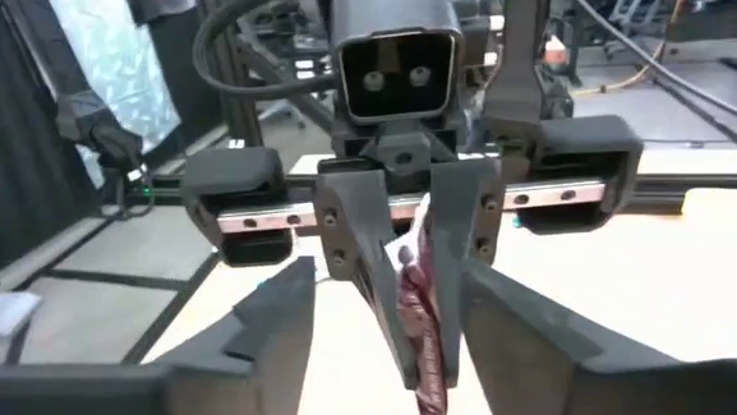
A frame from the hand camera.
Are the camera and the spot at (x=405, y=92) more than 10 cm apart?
Yes
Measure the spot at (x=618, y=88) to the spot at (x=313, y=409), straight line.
372.5 cm
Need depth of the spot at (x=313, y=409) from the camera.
32.0 cm
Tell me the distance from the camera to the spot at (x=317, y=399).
32.8 cm
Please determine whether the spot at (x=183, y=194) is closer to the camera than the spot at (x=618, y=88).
Yes
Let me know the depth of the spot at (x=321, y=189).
16.0 cm
